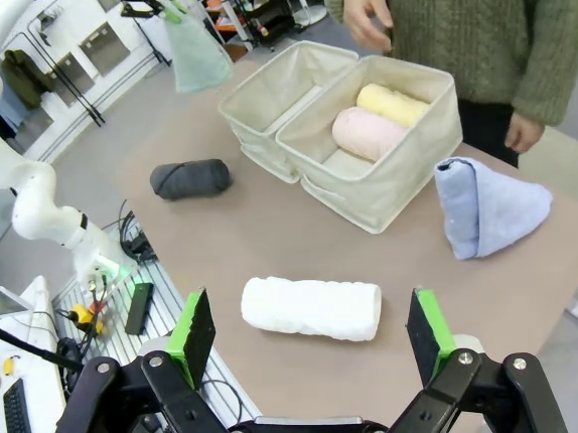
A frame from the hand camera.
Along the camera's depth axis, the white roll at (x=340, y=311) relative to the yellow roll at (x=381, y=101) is closer.
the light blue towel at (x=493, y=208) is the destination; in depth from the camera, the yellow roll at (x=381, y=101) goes closer
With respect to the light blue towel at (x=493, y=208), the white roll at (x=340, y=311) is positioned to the left in the frame.
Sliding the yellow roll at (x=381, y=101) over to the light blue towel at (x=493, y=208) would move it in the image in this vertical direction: down.
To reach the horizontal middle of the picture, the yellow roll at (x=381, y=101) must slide left.
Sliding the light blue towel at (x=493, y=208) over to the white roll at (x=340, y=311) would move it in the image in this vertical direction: down.
